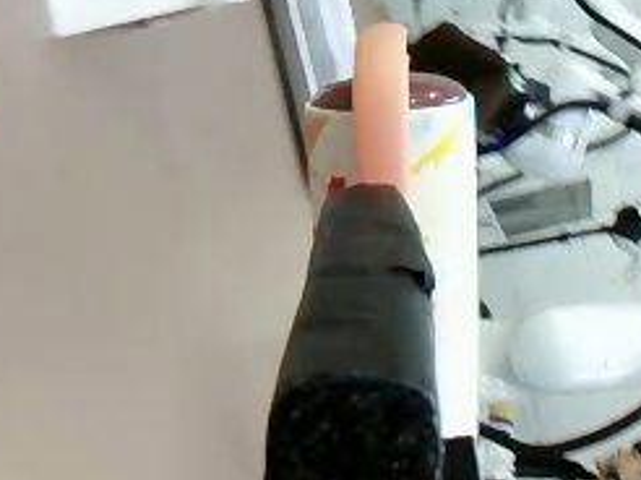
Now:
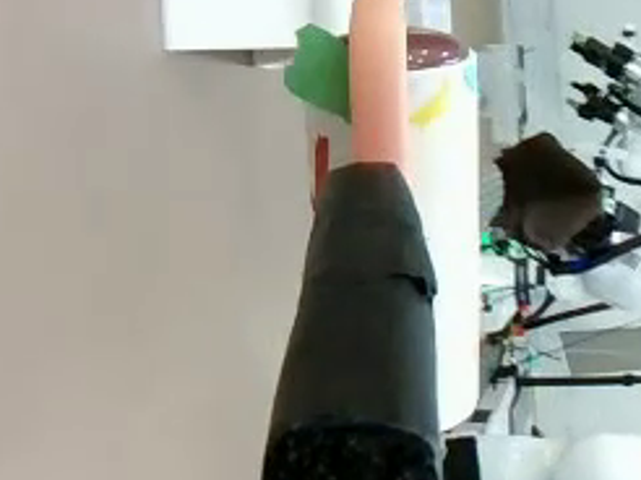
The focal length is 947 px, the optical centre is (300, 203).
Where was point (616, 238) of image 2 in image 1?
[530, 112]
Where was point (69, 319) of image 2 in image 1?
[14, 330]
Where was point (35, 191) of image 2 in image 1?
out of view
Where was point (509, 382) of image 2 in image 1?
hidden
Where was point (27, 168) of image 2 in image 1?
out of view
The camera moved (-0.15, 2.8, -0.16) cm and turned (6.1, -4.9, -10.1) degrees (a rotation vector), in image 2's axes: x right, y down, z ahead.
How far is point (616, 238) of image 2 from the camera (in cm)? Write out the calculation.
Same point in image 1: (530, 112)
Lens distortion: too large to triangulate
Depth ≈ 125.2 cm
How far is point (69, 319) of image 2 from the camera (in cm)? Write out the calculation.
Same point in image 1: (14, 330)
Lens distortion: too large to triangulate
Depth ≈ 40.7 cm
